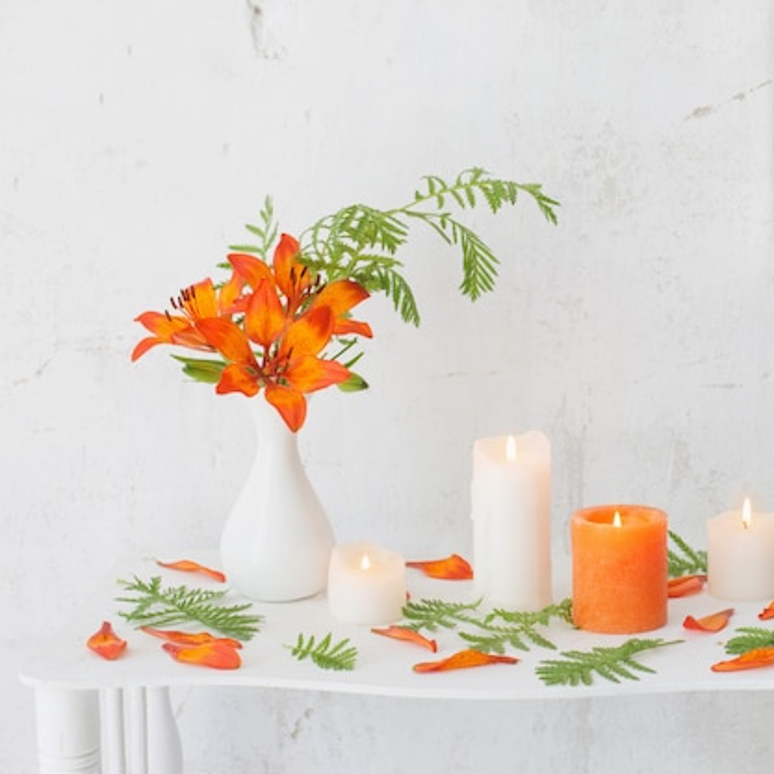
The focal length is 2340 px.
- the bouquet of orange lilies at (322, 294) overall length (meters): 0.38
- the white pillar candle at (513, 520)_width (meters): 0.07
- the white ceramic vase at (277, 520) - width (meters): 0.09
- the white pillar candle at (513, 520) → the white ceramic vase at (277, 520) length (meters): 0.22
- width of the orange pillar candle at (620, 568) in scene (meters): 0.08
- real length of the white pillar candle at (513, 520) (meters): 0.15
